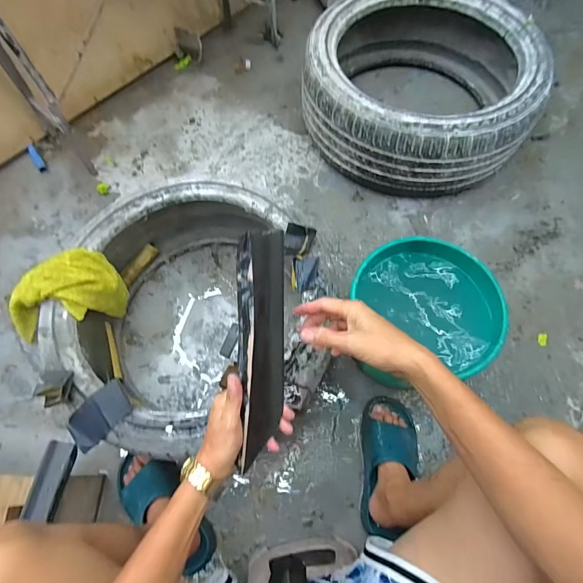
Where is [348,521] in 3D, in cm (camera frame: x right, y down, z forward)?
(11.5, 46.2, 73.9)

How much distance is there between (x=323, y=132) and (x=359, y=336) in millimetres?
780

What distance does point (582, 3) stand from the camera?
49.47 inches

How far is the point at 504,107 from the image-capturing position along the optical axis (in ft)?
2.837

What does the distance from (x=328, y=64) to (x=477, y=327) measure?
75.7 centimetres

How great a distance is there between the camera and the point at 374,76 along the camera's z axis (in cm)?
123.4

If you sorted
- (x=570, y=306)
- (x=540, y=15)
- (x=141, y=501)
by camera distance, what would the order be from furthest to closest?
(x=540, y=15) → (x=570, y=306) → (x=141, y=501)

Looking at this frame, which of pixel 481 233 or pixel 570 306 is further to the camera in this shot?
pixel 481 233

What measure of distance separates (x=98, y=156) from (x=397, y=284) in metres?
1.010

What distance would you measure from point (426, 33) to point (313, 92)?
557 millimetres

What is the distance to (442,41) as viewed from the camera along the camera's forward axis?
1180mm

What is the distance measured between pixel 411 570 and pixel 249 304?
379mm

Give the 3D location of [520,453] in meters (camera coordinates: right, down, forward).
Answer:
(0.204, 0.144, 0.324)

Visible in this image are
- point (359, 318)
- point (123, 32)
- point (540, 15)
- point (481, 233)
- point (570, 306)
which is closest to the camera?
point (359, 318)

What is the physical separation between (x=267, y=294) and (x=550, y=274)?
2.885 feet

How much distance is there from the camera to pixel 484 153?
0.888 m

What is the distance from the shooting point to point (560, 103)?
3.778ft

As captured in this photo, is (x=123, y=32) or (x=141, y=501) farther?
(x=123, y=32)

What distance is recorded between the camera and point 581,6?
1267 mm

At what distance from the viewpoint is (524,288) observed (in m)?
0.933

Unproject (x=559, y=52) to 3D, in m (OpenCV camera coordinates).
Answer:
(0.861, -0.768, 1.132)

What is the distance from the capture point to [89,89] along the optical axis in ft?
3.662

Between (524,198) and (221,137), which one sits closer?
(524,198)
